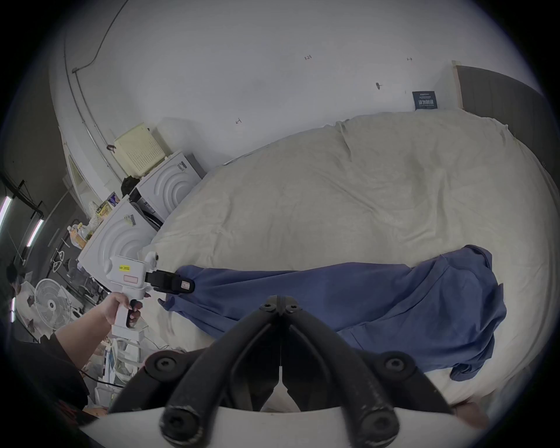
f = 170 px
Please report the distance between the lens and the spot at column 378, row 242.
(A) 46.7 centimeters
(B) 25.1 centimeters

B

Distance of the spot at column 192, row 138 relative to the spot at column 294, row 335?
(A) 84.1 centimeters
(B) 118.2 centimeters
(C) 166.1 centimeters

C

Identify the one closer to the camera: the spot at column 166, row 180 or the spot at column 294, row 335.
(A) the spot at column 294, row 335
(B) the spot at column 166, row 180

A

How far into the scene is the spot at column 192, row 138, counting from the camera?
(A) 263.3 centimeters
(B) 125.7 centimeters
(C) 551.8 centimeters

B

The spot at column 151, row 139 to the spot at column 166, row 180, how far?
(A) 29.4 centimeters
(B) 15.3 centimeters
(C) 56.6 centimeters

C

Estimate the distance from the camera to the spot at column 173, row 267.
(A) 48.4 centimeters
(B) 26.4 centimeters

A

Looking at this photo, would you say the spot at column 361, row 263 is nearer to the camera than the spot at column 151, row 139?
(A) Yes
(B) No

A

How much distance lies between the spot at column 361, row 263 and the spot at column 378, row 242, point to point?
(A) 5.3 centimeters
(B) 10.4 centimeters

A

